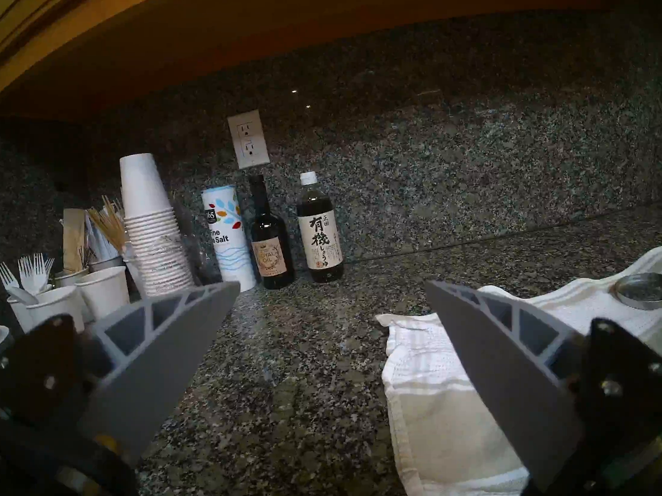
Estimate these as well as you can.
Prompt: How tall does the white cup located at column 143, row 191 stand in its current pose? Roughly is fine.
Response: 29cm

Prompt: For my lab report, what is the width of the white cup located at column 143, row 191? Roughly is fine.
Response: 7cm

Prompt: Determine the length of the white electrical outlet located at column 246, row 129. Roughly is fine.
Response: 11cm

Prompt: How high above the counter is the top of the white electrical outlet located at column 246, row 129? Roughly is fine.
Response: 34cm

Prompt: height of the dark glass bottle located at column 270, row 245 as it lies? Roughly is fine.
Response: 16cm

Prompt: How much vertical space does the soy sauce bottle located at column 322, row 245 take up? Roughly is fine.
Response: 18cm

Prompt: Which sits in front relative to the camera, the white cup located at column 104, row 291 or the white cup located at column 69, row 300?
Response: The white cup located at column 69, row 300

